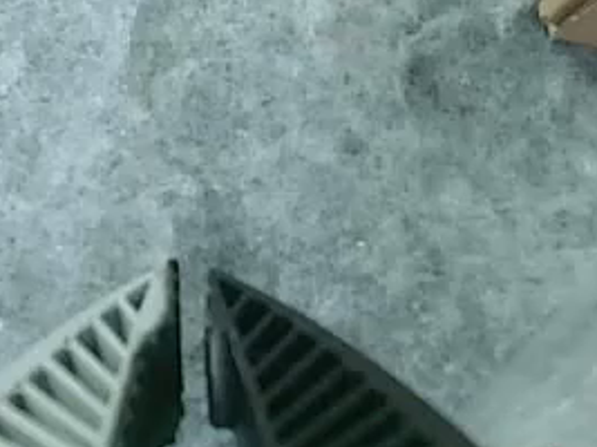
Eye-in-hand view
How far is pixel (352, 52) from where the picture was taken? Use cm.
18.6
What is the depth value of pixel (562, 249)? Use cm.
18.4
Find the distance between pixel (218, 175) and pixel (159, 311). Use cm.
5.4
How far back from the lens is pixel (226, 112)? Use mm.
183
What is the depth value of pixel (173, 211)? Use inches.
7.0
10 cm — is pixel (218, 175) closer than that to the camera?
No
